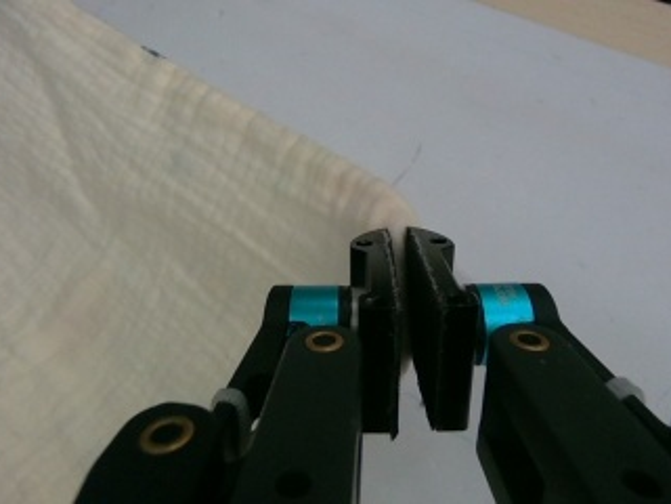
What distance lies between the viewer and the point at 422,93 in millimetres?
237

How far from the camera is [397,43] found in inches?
10.34

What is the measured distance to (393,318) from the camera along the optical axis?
79 mm

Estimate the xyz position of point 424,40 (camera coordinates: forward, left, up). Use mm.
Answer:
(260, -51, 121)

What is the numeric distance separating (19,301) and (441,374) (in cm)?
21.2

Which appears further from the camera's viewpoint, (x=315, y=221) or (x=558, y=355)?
(x=315, y=221)

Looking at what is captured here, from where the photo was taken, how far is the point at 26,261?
22.6cm

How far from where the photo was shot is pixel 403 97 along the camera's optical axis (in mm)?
239

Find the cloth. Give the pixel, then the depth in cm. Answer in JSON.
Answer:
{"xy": [95, 274], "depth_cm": 21.3}

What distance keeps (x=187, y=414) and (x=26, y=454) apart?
16.2 cm

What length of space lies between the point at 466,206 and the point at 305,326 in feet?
0.46

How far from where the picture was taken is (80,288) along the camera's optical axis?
211mm

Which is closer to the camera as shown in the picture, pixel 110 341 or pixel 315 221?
pixel 315 221

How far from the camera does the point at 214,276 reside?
187 mm

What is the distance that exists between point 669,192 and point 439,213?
0.311 ft

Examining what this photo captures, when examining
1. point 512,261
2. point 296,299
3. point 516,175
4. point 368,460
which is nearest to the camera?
point 296,299

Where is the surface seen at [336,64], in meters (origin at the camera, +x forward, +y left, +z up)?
(0.263, -0.001, 0.108)

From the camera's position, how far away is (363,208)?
15.6 cm
